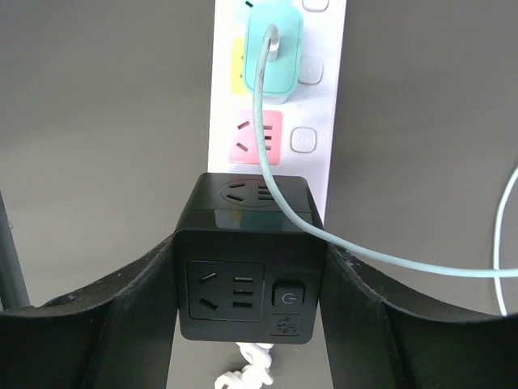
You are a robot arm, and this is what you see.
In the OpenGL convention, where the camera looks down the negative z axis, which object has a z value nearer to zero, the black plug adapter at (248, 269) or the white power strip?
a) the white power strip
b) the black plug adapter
b
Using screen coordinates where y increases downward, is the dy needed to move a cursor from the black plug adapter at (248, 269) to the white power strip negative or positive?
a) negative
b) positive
a
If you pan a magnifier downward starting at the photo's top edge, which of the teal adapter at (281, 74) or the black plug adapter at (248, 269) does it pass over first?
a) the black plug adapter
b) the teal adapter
b
